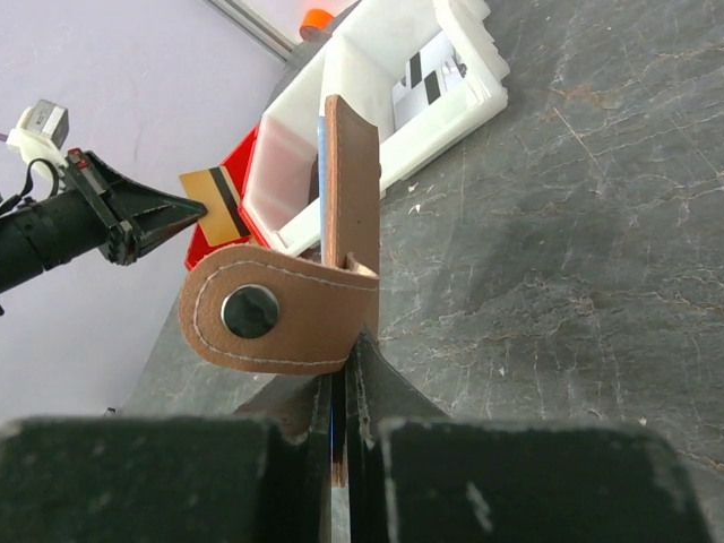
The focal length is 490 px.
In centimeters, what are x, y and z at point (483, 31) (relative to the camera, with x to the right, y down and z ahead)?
(8.3, -16.5, 33.7)

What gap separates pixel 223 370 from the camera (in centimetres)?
51.7

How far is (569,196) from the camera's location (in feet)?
0.90

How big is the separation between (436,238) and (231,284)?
0.908 feet

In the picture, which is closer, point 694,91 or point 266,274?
point 266,274

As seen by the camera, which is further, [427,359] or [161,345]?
[161,345]

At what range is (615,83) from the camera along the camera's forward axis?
28.4cm

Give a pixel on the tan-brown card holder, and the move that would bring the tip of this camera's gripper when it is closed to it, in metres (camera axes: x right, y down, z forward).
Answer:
[350,192], offset (0.003, -0.037, -0.024)

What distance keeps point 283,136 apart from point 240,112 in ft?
1.39

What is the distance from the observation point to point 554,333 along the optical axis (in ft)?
0.80

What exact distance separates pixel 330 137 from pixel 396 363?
0.738 feet

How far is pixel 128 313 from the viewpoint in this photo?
79.3cm

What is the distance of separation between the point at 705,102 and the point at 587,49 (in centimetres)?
9.9

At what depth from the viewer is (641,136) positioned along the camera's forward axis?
0.840 ft

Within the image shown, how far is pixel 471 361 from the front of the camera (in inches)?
10.88

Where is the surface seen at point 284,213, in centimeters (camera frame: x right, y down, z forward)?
(-7.4, -5.6, 46.6)

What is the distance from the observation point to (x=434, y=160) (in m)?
0.39

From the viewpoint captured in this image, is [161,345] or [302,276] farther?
[161,345]
